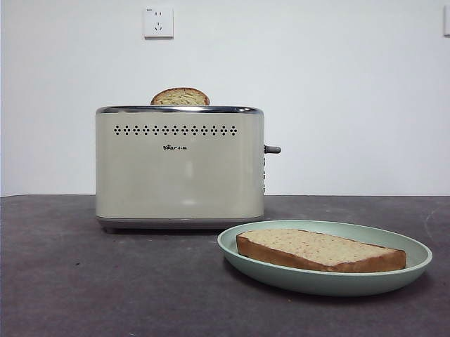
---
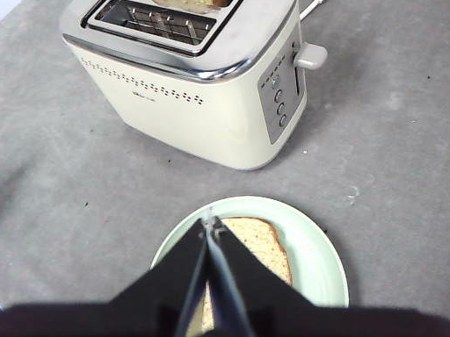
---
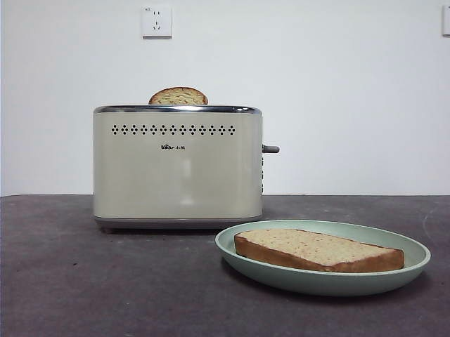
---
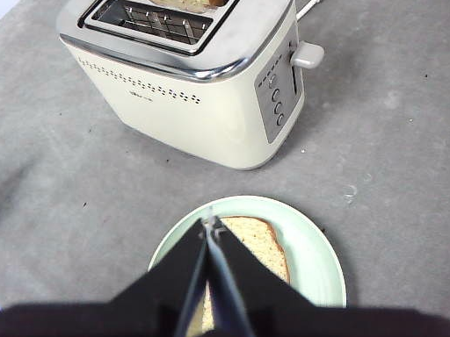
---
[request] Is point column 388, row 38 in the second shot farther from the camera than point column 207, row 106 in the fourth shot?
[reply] Yes
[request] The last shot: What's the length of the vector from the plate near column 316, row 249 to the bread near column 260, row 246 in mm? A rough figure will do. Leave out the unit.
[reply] 57
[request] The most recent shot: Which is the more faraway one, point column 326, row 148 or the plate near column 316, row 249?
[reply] point column 326, row 148
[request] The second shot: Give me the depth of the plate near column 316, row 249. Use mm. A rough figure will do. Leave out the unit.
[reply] 414
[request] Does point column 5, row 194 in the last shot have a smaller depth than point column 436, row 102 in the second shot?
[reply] No
